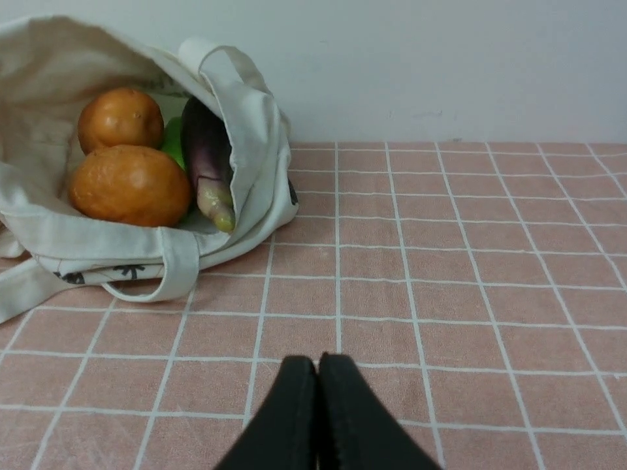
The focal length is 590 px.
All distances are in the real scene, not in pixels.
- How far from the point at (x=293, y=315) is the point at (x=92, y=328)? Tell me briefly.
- About 4.9 inches, straight-line.
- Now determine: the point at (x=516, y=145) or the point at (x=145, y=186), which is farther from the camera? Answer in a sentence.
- The point at (x=516, y=145), it's more distant.
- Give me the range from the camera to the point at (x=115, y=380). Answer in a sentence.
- The camera is 12.9 inches from the point at (x=115, y=380).
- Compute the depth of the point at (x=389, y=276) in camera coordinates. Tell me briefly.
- Looks like 16.1 inches.
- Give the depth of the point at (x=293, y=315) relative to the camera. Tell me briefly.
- Approximately 14.7 inches.
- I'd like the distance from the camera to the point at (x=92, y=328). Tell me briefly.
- Close to 14.2 inches.
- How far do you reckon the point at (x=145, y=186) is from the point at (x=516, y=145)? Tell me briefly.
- Roughly 14.7 inches.
